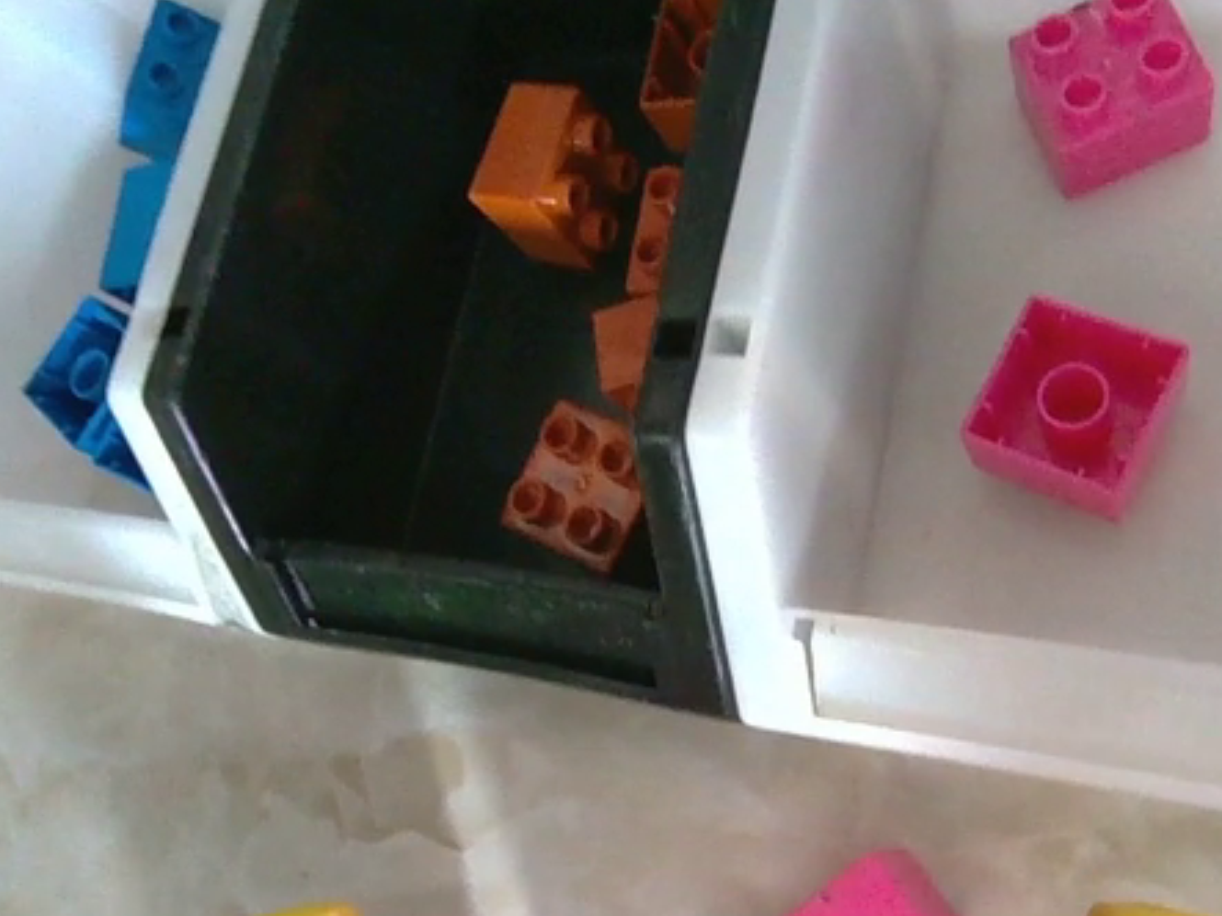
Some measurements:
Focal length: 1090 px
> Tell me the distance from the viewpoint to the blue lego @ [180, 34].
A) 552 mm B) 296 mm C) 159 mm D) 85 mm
B)
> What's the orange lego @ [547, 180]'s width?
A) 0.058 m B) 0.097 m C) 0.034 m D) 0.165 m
C)
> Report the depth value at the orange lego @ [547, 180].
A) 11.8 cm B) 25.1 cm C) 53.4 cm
B)
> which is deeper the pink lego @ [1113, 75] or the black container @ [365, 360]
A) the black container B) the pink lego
A)
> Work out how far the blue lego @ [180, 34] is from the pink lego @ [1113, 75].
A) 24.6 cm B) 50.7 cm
A)
